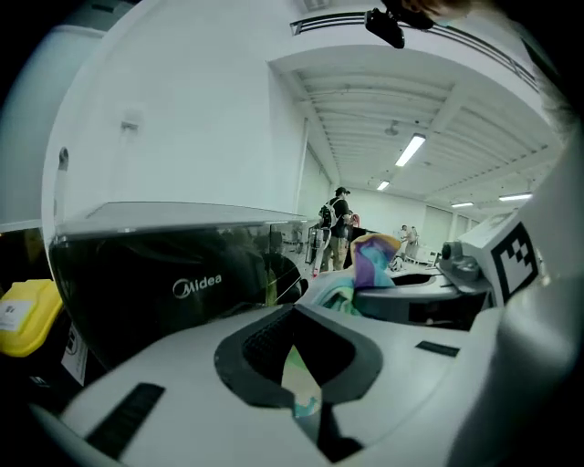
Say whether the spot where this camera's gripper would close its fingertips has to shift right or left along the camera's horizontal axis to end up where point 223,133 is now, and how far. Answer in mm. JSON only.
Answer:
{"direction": "left", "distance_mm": 502}

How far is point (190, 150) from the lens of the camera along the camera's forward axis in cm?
65.7

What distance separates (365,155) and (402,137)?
1.321 m

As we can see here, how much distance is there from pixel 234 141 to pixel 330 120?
84.62 inches

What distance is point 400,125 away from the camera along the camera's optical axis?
1.587 metres

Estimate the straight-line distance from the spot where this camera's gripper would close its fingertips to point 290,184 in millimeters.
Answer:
2048

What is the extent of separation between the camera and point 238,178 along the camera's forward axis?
3.554 feet

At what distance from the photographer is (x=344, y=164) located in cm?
419.4

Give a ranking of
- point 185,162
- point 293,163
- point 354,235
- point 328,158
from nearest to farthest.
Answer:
point 185,162 → point 293,163 → point 354,235 → point 328,158

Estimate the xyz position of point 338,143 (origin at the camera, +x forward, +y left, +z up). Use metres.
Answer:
(2.910, -1.158, 2.224)

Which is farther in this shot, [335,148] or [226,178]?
[335,148]

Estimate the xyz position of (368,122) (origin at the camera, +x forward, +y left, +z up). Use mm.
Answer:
(1842, -1368, 1980)

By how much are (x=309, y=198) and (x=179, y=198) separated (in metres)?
3.095

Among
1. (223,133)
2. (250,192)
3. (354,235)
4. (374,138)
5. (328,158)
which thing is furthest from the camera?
(328,158)

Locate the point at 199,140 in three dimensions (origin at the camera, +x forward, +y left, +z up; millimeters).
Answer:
(687, 583, 602)

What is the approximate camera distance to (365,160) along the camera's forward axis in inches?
134.94

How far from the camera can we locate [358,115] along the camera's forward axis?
1.733m

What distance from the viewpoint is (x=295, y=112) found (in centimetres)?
159.8

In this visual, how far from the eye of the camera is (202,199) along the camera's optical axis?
83.2 cm

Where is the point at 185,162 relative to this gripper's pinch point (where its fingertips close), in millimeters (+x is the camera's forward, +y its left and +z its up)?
(549, 640, 488)

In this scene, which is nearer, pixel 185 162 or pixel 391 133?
pixel 185 162

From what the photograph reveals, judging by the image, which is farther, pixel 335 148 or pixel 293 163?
pixel 335 148

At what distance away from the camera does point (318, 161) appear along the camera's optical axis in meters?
3.506

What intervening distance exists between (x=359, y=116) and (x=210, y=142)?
239.5 centimetres

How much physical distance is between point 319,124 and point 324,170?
6.771 feet

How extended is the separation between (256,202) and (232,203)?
33.2 centimetres
